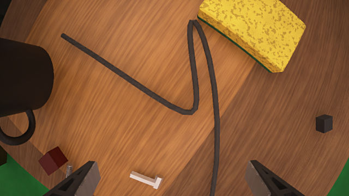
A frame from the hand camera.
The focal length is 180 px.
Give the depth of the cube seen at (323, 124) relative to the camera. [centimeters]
17.4 cm
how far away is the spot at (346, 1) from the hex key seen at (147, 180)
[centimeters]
41.7 cm
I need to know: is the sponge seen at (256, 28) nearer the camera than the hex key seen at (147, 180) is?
yes
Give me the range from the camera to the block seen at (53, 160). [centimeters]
18.1 cm
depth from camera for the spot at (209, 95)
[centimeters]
19.4 cm
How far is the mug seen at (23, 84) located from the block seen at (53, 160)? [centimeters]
10.1 cm
